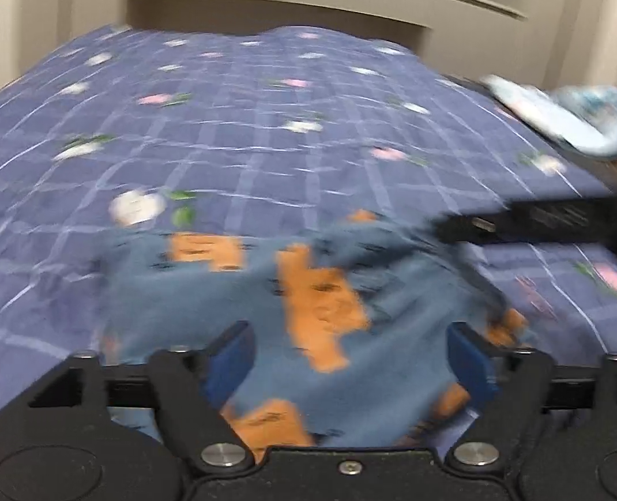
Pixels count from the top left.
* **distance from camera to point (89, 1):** 58.1 inches
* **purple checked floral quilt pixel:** (243, 129)
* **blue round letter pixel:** not in frame
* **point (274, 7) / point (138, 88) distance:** 53.8 inches
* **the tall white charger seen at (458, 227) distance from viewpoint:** not in the image
